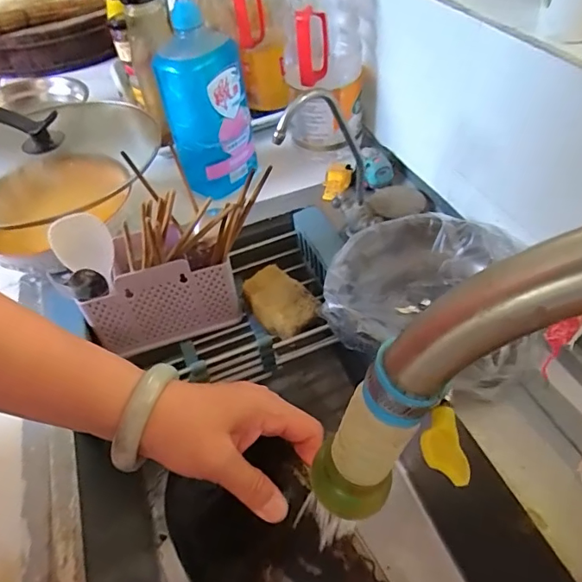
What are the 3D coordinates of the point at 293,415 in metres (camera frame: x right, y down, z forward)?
(0.001, 0.084, 0.329)

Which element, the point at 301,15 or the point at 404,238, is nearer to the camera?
the point at 404,238

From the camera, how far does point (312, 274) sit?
2.310ft

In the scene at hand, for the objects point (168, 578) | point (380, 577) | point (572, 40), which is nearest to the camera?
point (380, 577)

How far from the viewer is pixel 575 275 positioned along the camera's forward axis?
0.131m

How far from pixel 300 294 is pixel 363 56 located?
37.8 centimetres

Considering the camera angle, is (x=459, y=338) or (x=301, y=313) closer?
(x=459, y=338)

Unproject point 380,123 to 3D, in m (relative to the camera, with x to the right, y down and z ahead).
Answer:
(0.144, -0.270, 0.786)

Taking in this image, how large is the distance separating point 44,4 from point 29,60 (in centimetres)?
14.5

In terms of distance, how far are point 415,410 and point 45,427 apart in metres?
0.437

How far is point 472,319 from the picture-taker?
0.149 m

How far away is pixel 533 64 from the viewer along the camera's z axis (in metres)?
0.438

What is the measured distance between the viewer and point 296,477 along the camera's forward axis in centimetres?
32.7

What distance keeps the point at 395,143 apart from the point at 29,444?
647 mm

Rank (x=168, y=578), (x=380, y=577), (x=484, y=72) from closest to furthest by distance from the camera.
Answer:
(x=380, y=577)
(x=484, y=72)
(x=168, y=578)

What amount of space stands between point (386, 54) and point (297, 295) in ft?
1.203

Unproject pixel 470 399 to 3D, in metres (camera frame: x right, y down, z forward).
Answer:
(0.170, 0.103, 0.463)

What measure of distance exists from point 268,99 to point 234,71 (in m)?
0.233

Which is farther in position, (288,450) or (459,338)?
(288,450)

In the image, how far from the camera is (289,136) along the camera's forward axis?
0.760 m

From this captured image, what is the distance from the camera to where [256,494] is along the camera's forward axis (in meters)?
0.310

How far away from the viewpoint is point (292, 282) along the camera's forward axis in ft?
2.094

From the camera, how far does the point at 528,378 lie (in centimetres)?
48.0
